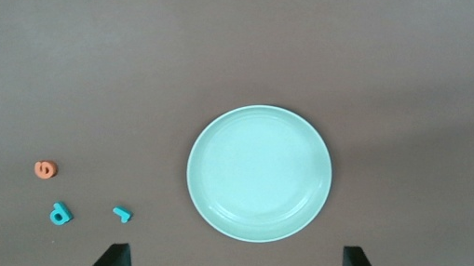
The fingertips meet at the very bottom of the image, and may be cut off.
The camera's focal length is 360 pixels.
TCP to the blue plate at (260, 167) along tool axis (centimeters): 34.8
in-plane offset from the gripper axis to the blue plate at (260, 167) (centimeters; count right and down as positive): (0.9, 4.4)
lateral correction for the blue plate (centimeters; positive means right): 0.9
